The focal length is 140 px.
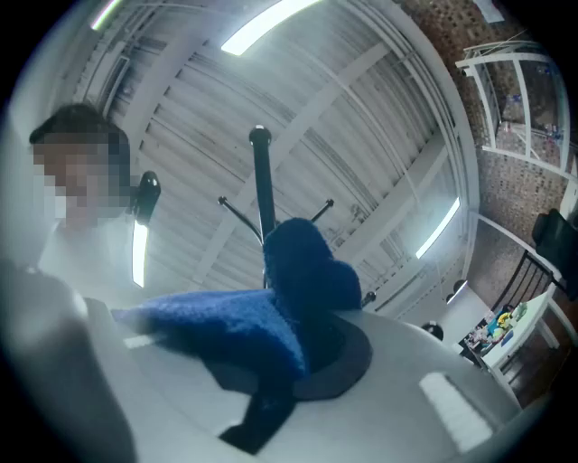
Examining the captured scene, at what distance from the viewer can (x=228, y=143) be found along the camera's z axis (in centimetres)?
127.6

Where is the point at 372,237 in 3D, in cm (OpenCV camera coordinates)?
(109.7, 12.8, 169.9)

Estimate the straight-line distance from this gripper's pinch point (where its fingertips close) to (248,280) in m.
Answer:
2.401

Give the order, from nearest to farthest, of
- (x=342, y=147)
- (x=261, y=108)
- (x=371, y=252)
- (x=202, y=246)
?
1. (x=261, y=108)
2. (x=342, y=147)
3. (x=202, y=246)
4. (x=371, y=252)

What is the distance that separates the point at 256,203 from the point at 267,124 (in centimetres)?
92.0

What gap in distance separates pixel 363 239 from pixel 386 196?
2.501 ft

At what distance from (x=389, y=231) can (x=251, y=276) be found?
2243mm

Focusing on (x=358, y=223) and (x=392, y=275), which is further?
(x=392, y=275)

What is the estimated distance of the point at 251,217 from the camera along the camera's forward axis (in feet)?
5.602

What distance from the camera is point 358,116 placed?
127.5cm

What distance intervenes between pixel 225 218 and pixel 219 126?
1026mm

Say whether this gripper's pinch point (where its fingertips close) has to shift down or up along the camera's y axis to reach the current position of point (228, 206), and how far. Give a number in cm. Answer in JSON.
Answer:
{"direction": "up", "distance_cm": 10.4}

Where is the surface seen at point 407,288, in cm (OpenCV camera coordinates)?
(281.0, 145.8, 256.0)

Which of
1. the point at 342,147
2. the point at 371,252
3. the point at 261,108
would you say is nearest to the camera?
the point at 261,108

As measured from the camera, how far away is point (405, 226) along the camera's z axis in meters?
2.082

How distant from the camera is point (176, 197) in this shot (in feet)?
4.703

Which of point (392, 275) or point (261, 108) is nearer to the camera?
point (261, 108)

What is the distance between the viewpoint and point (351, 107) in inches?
48.01

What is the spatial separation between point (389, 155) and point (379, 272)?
7.563 ft

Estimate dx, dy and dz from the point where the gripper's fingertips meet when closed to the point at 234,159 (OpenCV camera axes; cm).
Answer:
(-63.9, -82.0, 126.2)

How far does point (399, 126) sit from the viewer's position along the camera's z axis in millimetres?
1344

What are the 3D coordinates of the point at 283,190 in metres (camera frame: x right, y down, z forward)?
(-0.107, -0.455, 1.608)

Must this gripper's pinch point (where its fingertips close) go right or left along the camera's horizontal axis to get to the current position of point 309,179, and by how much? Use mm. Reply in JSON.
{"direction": "right", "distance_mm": 216}

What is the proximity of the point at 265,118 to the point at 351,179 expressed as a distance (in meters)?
1.260

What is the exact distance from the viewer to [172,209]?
4.895 feet

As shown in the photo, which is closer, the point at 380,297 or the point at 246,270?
the point at 246,270

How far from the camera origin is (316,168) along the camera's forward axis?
153.5 centimetres
